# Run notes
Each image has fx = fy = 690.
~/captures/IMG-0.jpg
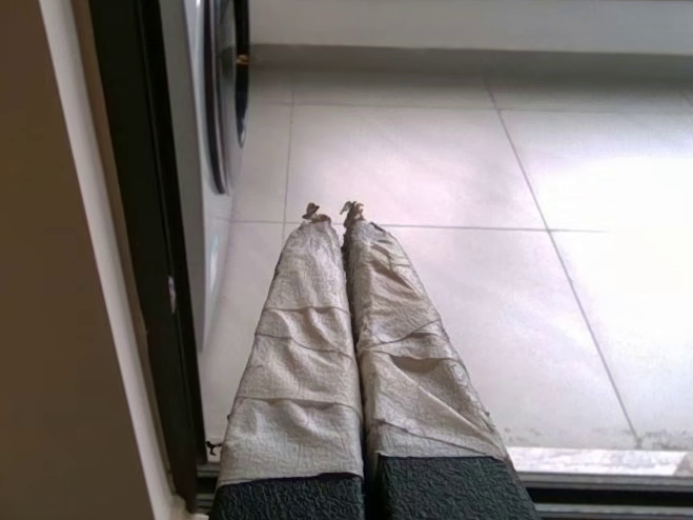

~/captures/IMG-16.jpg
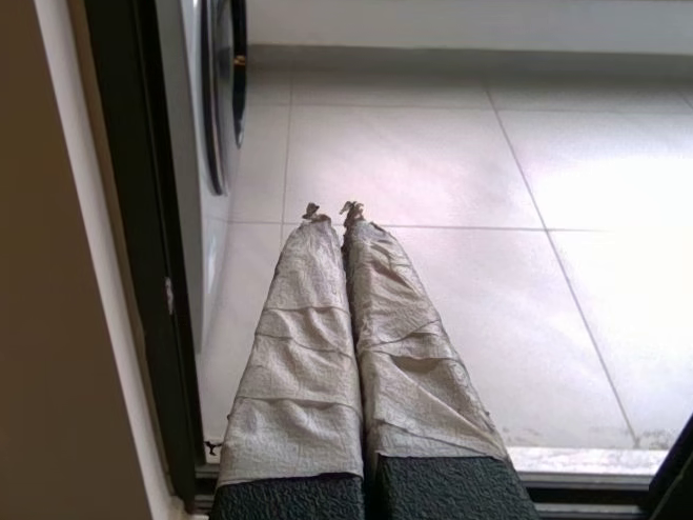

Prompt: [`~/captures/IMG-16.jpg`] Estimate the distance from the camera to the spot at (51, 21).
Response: 52 centimetres.

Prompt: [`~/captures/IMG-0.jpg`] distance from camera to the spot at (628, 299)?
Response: 172 centimetres.

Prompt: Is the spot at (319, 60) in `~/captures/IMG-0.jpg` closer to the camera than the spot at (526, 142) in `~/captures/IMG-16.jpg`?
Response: No.

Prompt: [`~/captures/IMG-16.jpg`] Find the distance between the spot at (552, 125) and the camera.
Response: 242 centimetres.

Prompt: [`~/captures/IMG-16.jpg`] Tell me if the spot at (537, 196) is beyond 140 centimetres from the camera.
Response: Yes.

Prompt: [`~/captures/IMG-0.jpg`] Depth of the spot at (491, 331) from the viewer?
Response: 162 centimetres.

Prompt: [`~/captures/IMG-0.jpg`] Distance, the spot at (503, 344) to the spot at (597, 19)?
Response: 177 centimetres.

